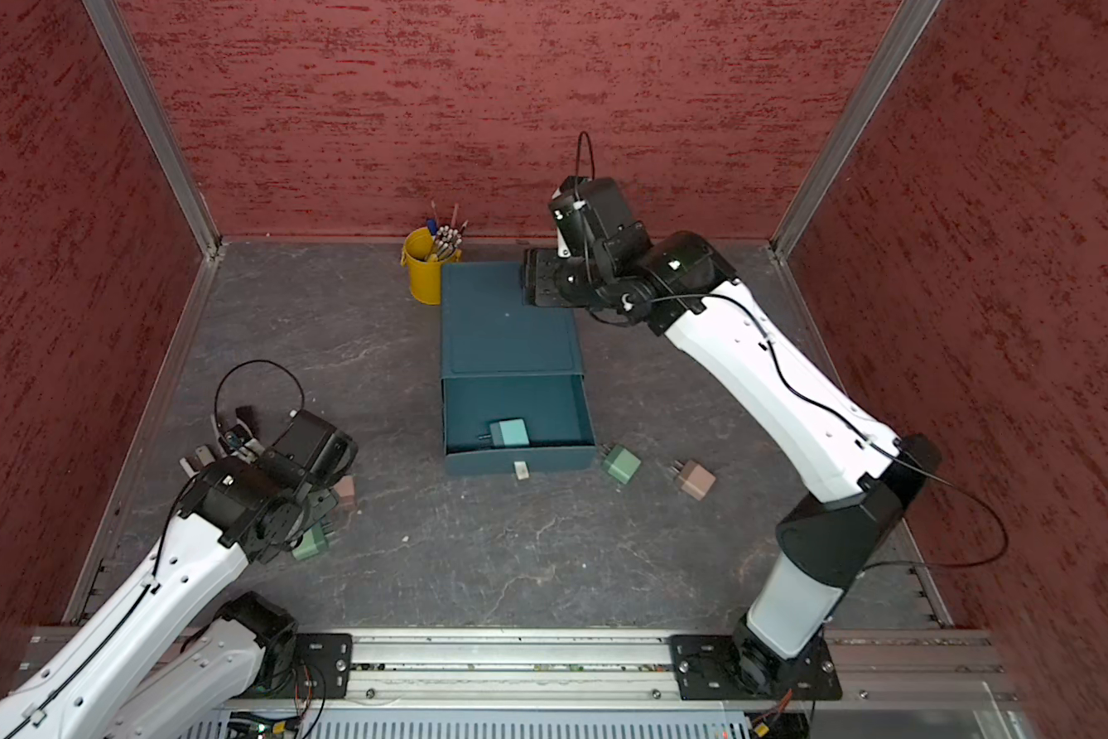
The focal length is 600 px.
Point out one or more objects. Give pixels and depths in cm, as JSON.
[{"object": "pens in bucket", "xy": [449, 239], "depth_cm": 100.4}]
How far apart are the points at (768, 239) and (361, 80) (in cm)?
88.9
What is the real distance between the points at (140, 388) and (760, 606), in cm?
97.3
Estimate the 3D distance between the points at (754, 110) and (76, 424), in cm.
118.3
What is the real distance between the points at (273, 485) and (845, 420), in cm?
47.2
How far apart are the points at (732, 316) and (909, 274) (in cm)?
62.7
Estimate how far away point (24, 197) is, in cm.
75.2
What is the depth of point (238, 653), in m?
0.612
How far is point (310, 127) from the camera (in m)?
1.059
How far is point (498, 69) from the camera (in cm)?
96.8
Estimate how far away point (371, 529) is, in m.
0.868
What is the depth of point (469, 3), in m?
0.886
